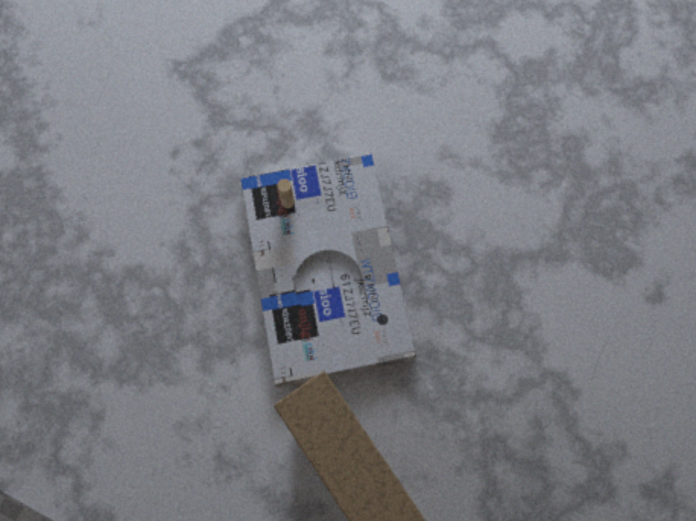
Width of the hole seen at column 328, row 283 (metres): 0.04
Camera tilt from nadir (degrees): 16
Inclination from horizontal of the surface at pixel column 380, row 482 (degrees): 0
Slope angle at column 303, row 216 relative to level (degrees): 0
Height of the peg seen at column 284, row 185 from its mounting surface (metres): 0.03
